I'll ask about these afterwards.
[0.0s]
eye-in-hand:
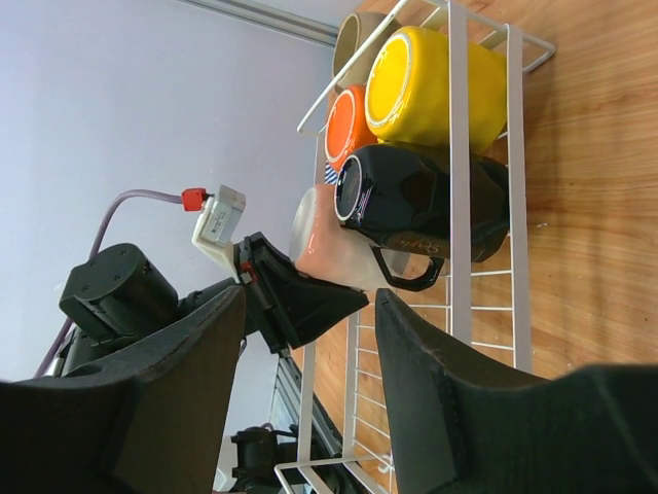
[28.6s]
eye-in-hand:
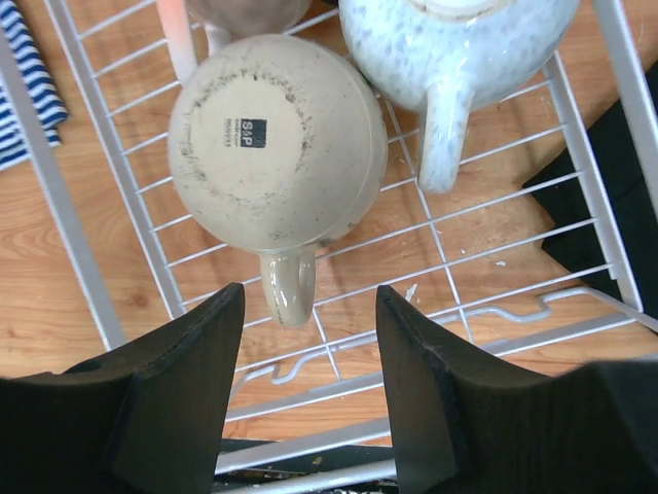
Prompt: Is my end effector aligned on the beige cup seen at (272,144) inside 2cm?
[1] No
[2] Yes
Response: [1] No

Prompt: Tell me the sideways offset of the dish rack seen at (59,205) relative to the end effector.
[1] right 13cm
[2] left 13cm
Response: [2] left 13cm

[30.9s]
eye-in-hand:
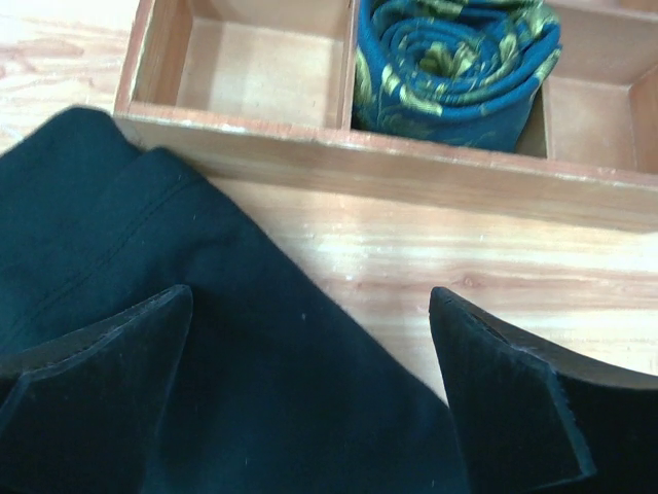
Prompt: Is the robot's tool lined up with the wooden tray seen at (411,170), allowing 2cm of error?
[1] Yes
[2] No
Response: [2] No

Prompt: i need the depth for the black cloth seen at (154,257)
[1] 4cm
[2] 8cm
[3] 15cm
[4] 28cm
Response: [3] 15cm

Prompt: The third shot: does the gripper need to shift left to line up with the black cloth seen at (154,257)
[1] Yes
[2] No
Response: [1] Yes

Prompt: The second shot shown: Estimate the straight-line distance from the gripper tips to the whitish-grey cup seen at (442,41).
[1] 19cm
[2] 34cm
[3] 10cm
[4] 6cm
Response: [3] 10cm

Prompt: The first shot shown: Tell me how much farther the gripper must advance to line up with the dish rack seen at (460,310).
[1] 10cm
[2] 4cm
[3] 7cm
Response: [2] 4cm

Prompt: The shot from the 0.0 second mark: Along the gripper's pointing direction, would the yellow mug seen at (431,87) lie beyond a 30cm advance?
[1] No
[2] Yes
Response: [1] No

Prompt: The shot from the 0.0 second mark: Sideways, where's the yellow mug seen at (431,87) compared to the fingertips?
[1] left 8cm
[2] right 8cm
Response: [2] right 8cm

